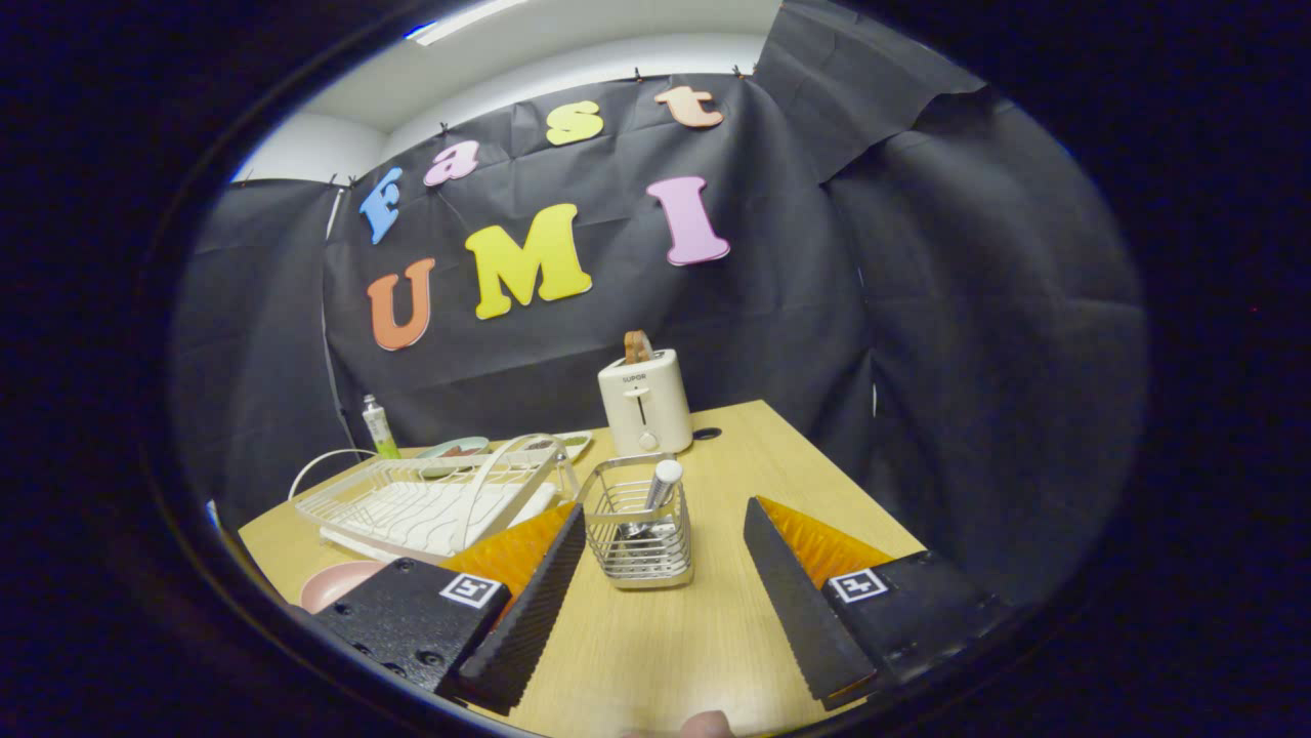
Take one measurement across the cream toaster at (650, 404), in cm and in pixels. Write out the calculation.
Physical size ≈ 12.3 cm
Edge pixels: (605, 415), (685, 396)
Size in pixels = sqrt((685 - 605)^2 + (415 - 396)^2) = 82 px
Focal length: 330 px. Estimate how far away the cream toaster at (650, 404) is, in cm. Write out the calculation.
Distance from the camera = focal length * physical size / size in pixels = 330 * 12.3 / 82 = 49.5 cm
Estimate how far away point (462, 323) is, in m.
0.79
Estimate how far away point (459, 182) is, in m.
0.73
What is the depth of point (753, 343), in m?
0.80
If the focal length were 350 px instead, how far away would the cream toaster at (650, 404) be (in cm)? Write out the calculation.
Distance from the camera = focal length * physical size / size in pixels = 350 * 12.3 / 82 = 52.5 cm
